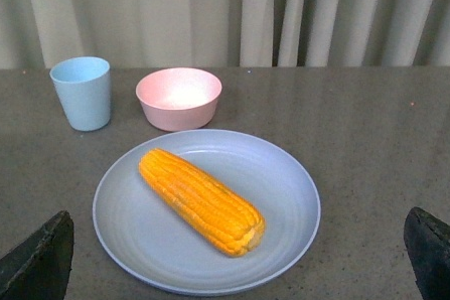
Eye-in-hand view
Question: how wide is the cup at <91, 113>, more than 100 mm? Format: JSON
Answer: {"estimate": false}

